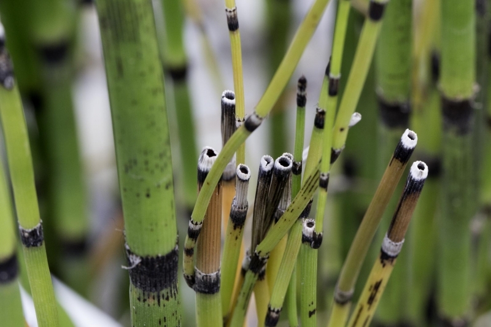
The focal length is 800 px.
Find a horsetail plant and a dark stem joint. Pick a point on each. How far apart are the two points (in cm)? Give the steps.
Horsetail plant: at (234, 237), depth: about 16.5 cm
Dark stem joint: at (153, 270), depth: about 15.6 cm
Gap in the image plane: about 1.7 cm
Depth gap = 16.5 - 15.6 = 0.9 cm
Distance = sqrt(gap in the image plane^2 + depth gap^2) = sqrt(1.7^2 + 0.9^2) = 1.9 cm
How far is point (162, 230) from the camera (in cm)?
15.1
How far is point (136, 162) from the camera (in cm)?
14.4
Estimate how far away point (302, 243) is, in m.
0.157
